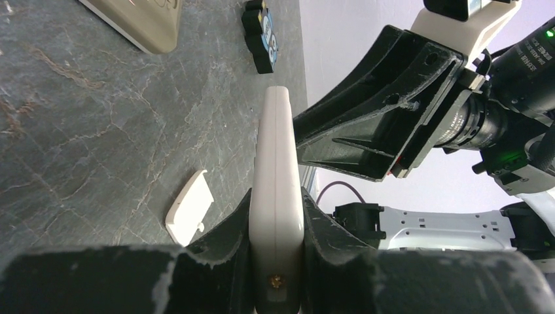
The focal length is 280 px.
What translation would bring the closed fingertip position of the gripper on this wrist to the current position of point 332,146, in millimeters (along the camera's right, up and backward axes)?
(37, 27, -50)

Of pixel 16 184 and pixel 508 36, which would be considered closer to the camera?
pixel 16 184

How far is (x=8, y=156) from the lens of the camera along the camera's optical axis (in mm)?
92

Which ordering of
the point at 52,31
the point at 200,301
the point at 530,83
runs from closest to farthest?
the point at 200,301 < the point at 52,31 < the point at 530,83

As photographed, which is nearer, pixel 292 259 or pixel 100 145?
pixel 292 259

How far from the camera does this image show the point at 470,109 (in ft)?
0.720

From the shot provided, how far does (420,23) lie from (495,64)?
0.255 ft

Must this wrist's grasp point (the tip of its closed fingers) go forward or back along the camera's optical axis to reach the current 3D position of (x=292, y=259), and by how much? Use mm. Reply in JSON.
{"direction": "back", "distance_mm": 69}

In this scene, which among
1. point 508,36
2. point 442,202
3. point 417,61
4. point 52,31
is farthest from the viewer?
point 442,202

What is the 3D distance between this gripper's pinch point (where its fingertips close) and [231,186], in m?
0.121

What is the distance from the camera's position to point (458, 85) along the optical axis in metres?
0.181

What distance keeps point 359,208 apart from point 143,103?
41.0cm

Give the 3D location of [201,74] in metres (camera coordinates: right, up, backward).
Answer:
(-0.061, 0.062, -0.211)

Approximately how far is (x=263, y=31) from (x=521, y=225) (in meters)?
0.466

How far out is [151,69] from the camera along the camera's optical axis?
0.521 feet

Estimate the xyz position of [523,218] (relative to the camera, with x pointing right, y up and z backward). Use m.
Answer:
(0.368, -0.093, -0.425)

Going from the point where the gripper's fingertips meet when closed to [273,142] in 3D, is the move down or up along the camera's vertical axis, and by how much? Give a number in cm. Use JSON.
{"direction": "up", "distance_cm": 2.5}

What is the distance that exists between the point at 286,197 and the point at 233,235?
20mm

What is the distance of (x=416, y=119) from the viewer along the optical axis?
190 millimetres

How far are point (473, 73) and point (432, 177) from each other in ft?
2.070

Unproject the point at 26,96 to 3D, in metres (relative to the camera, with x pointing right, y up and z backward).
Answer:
(-0.089, 0.021, -0.098)

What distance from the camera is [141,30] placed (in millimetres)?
131

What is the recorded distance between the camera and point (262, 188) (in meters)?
0.092

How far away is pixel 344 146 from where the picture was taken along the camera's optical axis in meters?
0.203

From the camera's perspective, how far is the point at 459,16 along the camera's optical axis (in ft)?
0.601

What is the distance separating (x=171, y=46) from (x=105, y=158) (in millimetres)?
67

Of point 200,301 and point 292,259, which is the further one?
point 292,259
